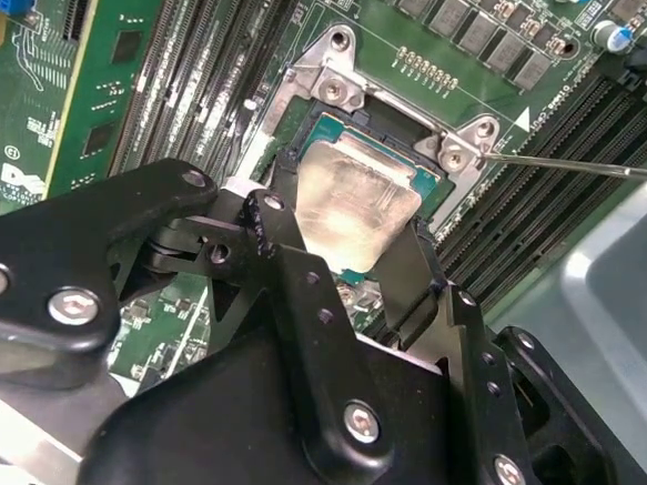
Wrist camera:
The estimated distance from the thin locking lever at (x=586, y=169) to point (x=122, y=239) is 0.11 m.
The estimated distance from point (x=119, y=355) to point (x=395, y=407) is 0.18 m.
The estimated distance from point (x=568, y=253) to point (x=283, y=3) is 0.14 m.
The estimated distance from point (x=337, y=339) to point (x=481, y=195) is 0.11 m.
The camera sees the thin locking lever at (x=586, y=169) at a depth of 0.11 m.
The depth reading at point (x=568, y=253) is 0.17 m.
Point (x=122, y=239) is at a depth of 0.08 m.
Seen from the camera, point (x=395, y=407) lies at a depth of 0.08 m.
